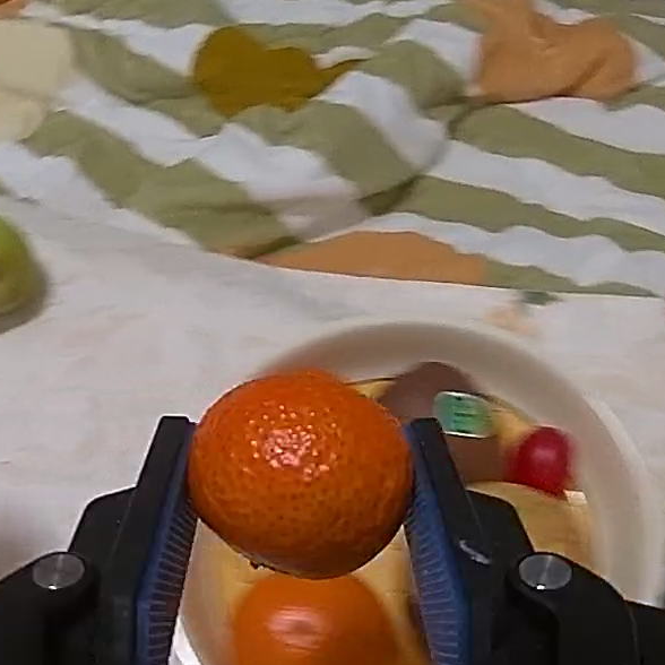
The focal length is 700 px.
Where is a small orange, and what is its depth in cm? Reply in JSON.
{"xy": [295, 465], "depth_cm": 10.3}
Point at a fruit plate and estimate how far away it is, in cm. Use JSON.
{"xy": [629, 532], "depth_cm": 24.4}
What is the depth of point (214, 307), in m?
0.357
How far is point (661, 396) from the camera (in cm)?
29.8
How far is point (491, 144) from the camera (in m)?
0.719
